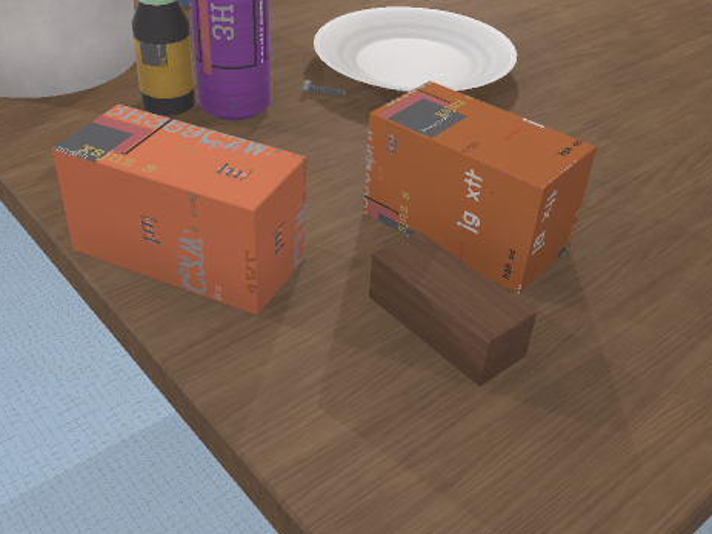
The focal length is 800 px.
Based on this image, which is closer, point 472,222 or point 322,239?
point 472,222

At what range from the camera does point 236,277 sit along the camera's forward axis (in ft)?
1.49

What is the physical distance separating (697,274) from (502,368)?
0.17 m

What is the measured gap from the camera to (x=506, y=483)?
38.5cm

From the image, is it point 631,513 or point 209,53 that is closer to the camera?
point 631,513

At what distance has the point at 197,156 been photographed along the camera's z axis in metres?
0.46

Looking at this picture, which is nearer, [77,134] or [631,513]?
[631,513]

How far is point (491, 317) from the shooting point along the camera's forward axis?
1.389 feet

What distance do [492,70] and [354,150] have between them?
17.2 centimetres

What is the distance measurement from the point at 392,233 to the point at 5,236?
1.68m

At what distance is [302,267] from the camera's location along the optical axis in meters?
0.50

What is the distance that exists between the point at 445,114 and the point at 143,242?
0.20 m

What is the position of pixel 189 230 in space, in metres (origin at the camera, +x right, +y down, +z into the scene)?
(-0.093, -0.021, 0.448)

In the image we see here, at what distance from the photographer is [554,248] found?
506mm

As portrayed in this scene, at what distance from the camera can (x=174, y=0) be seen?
1.971 ft

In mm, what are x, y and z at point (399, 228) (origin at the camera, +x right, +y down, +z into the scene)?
(29, -26, 535)

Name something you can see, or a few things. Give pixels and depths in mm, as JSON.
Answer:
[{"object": "plate", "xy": [414, 48], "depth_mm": 757}, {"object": "jar", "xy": [231, 33], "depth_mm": 590}, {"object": "bottle", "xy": [162, 46], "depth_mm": 607}, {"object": "pot", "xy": [31, 17], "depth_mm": 614}]

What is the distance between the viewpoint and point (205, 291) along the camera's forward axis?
1.551ft
